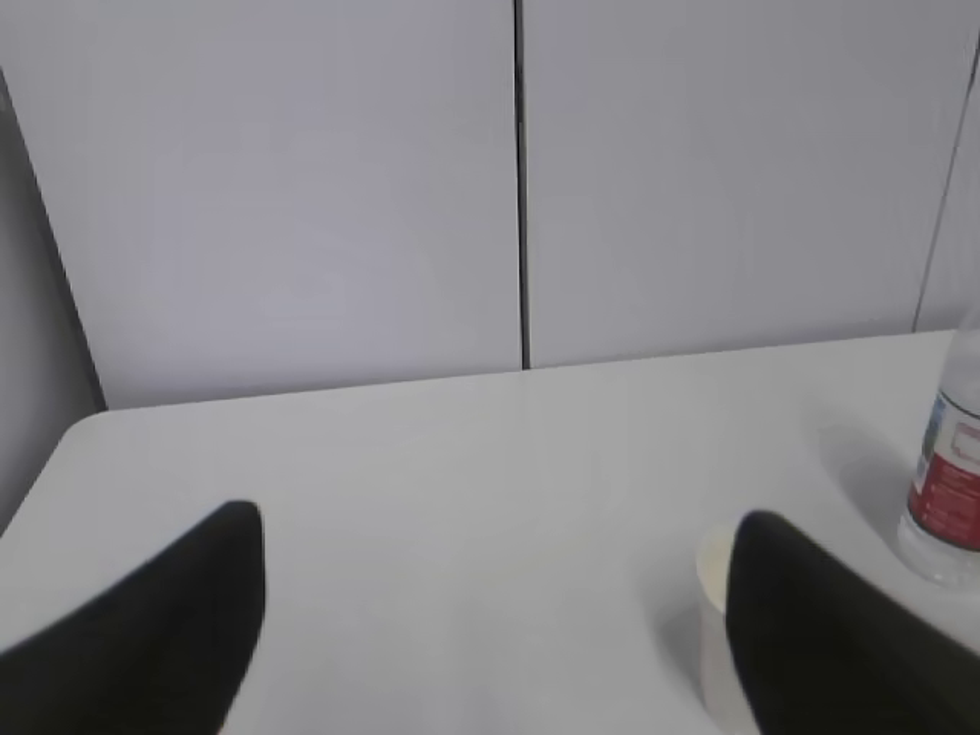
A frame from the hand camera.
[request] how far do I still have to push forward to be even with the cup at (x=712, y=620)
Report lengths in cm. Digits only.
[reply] 19.3
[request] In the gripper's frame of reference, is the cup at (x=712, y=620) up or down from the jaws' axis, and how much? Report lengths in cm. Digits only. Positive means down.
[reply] 18.4
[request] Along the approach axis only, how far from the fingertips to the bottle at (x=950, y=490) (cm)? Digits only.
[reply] 28.1
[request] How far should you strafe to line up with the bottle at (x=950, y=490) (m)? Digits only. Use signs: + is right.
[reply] 0.262
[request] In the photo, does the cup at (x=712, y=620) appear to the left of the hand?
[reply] no
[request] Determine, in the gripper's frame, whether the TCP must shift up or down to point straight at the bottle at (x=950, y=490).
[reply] down
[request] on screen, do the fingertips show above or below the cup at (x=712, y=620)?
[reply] above
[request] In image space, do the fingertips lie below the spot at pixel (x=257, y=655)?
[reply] no
